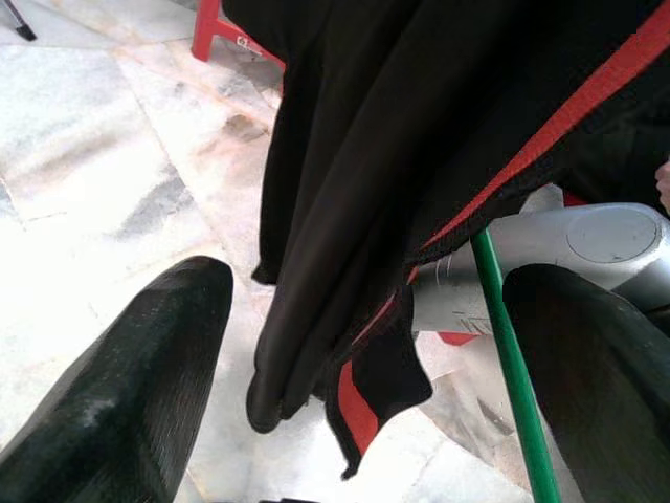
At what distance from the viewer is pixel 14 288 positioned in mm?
740

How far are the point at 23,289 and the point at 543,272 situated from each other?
891 mm

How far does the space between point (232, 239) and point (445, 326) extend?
634mm

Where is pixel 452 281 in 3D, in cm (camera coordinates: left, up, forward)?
(-9.5, -2.5, 34.3)

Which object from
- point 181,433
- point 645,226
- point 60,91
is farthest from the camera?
point 60,91

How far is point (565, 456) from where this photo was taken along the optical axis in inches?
2.97

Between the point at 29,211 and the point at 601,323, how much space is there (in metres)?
0.984

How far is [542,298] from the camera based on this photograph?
0.085 metres

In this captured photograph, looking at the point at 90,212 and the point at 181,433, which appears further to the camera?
the point at 90,212

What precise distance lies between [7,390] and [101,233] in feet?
1.020

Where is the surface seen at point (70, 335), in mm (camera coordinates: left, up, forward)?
(465, -148, 731)

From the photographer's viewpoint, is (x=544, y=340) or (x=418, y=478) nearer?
(x=544, y=340)

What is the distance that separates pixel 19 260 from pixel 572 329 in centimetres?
93.0

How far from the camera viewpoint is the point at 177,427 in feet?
0.219

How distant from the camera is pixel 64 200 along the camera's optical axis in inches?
33.09

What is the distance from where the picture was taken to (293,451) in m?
0.748

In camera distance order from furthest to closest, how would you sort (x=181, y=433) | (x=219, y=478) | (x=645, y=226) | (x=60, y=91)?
(x=60, y=91), (x=219, y=478), (x=645, y=226), (x=181, y=433)

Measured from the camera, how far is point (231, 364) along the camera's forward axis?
78.7 centimetres

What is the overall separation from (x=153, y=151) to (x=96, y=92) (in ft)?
0.687

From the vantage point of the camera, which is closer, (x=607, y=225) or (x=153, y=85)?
(x=607, y=225)

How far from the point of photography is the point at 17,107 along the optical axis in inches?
35.64

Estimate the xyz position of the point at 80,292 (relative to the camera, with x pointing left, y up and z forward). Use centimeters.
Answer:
(47.1, -7.6, 76.9)

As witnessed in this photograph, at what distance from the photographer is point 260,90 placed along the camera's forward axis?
3.801 feet
